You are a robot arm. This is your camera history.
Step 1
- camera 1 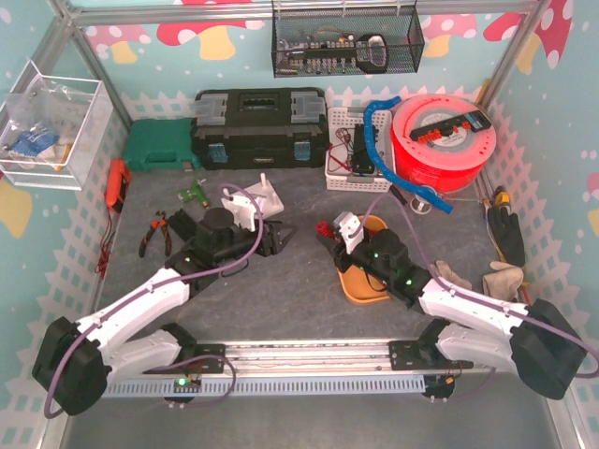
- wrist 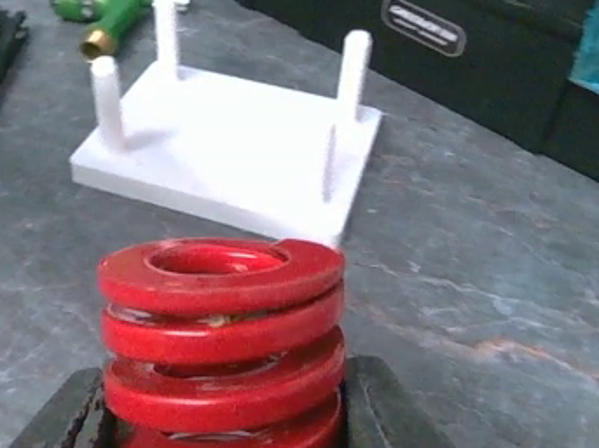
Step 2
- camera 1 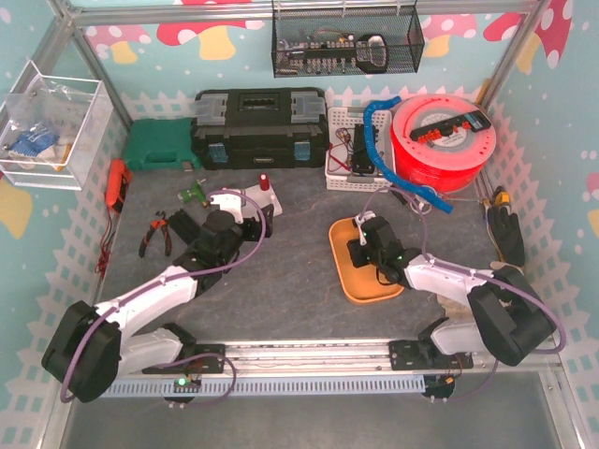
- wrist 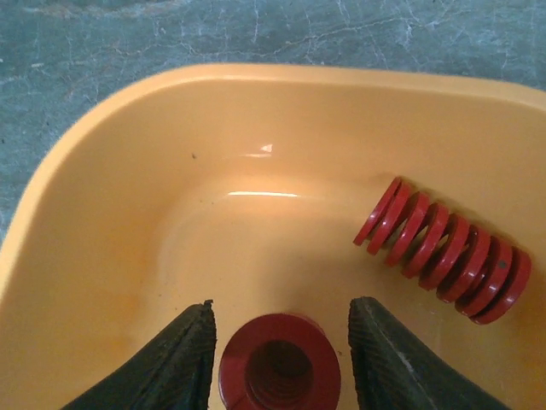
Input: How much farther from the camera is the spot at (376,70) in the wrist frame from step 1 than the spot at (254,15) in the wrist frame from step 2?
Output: 30.8 centimetres
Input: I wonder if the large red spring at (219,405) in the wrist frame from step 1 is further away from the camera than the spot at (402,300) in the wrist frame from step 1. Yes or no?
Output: No
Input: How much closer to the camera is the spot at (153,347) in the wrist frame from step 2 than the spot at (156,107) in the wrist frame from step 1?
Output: 34.1 centimetres
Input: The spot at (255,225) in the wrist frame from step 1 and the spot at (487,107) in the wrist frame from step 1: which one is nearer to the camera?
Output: The spot at (255,225) in the wrist frame from step 1
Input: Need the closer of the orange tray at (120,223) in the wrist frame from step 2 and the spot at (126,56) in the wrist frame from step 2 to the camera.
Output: The orange tray at (120,223) in the wrist frame from step 2
